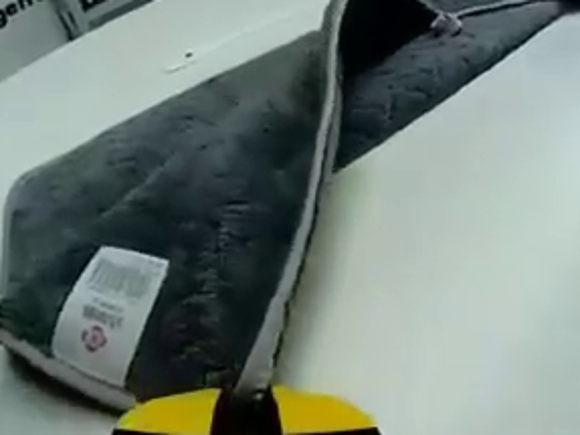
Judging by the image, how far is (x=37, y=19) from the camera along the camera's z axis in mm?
1989

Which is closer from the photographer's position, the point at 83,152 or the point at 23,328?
the point at 23,328

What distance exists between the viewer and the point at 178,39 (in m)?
0.507

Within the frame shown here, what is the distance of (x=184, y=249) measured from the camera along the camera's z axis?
0.173m

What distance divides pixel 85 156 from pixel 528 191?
280 millimetres

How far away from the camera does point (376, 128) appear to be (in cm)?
22.5

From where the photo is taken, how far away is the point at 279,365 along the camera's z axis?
0.140 meters

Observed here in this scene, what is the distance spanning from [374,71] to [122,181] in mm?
171

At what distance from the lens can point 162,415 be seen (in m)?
0.085

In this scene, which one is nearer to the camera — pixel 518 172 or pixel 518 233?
pixel 518 233

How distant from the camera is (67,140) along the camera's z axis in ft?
1.121

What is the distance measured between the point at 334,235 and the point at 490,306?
7.2cm

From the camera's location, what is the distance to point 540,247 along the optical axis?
14.6 centimetres

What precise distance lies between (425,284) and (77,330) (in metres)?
0.134

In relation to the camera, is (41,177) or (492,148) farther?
(41,177)

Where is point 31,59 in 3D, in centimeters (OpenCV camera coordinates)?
(-151.4, -93.5, 206.7)

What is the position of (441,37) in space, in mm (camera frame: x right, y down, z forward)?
(114, -129, 281)

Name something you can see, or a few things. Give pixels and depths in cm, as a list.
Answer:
- white table (556,241): 14.6 cm
- dark grey towel (192,181): 20.2 cm
